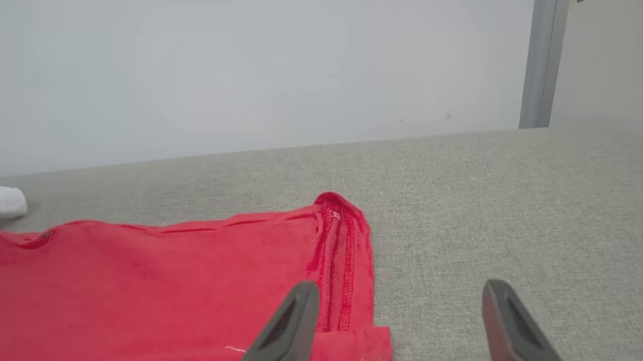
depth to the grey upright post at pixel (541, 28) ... 51.0 centimetres
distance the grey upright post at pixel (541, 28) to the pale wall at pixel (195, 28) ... 43.6 centimetres
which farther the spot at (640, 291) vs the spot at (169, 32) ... The spot at (169, 32)
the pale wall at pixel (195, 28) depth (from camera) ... 53.2 centimetres
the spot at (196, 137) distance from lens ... 60.5 centimetres
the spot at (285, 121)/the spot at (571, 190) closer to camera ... The spot at (571, 190)
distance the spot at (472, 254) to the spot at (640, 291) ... 9.5 centimetres
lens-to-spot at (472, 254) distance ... 23.3 centimetres
